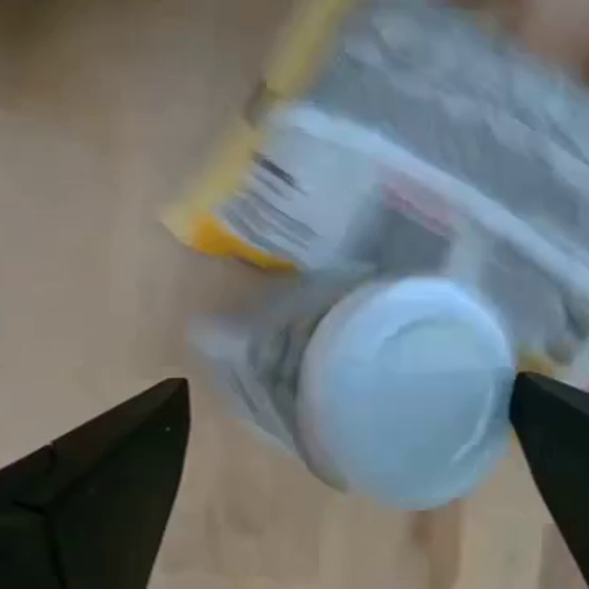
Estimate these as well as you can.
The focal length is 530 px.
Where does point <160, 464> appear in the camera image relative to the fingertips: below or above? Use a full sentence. In the camera image, point <160, 464> is below the fingertips.
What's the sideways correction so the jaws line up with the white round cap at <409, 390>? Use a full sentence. The sideways correction needed to align the end effector with the white round cap at <409, 390> is 1.2 cm to the right.
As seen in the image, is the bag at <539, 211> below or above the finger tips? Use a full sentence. In the image, the bag at <539, 211> is above the finger tips.
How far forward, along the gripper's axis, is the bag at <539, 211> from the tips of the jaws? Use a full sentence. Counting only the direction the gripper points, the bag at <539, 211> is ahead of the jaw tips by 5.3 cm.
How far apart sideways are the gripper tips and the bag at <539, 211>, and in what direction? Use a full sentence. Lining my fingers up with the bag at <539, 211> takes a sideways move of 5.8 cm to the right.
